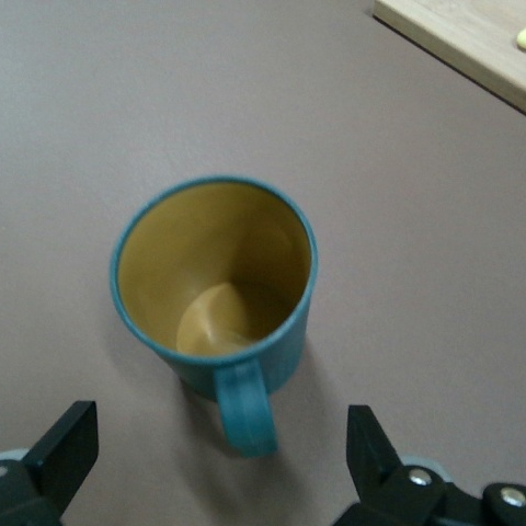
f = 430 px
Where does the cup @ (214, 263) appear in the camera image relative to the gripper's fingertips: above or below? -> Above.
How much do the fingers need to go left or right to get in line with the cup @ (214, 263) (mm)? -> Left: 10 millimeters.
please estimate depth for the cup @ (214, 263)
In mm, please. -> 239 millimeters.
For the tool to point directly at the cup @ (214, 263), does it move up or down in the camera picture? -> Up.
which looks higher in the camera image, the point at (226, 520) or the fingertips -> The fingertips.
